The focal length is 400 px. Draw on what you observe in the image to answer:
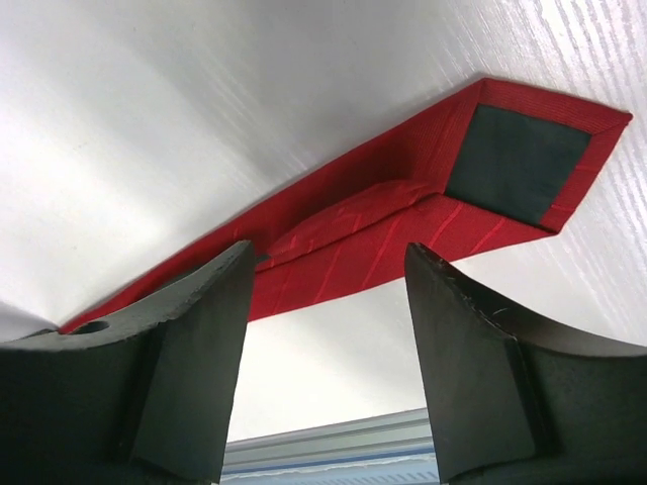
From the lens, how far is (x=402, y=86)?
0.15m

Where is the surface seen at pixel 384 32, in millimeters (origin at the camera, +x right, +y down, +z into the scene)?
(22, -78, 141)

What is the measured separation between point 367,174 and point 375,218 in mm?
22

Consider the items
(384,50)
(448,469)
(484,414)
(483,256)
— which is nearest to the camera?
(484,414)

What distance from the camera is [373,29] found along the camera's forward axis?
0.14 meters

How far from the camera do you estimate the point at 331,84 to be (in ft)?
0.51

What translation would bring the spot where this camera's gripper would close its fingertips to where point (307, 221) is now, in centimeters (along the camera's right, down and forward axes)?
(-0.7, -2.8, 4.2)

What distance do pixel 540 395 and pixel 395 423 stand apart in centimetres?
26.1

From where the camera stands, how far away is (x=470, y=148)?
0.16 meters

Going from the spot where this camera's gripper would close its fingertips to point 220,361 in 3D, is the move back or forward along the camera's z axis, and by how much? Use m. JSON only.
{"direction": "back", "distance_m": 0.039}

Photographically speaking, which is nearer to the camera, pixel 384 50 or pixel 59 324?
pixel 384 50

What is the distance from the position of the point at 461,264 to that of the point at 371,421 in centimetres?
16.2

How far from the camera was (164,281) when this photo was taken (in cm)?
23.4

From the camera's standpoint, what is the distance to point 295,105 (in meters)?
0.16

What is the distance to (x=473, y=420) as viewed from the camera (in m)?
0.08

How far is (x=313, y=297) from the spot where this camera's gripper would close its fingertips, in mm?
75

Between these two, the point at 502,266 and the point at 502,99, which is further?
the point at 502,266

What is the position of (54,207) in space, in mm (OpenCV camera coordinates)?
(-153, -21, 216)

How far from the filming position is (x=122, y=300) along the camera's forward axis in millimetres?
253

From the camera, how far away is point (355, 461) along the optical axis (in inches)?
12.96

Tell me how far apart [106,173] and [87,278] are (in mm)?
87

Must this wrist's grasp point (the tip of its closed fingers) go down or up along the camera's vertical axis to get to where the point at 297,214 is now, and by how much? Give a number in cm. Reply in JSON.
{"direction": "up", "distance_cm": 3.1}

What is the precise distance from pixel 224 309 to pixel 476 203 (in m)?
0.12

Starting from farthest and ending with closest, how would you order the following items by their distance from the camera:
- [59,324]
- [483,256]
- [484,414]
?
[59,324], [483,256], [484,414]

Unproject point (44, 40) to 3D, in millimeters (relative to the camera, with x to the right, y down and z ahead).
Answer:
(-119, -86, 162)

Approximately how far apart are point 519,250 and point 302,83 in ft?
0.42

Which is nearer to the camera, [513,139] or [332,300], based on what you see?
[513,139]
